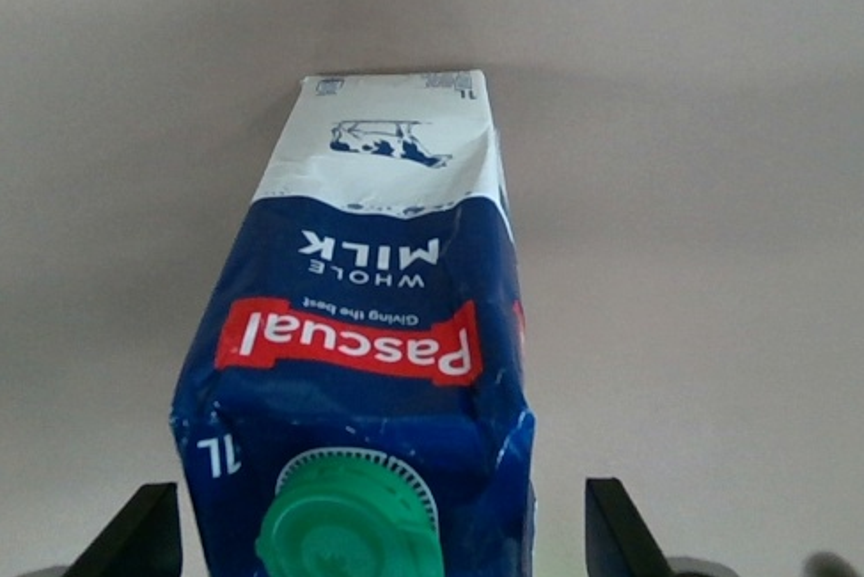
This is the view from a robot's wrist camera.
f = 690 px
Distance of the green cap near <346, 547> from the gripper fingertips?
About 1.8 inches

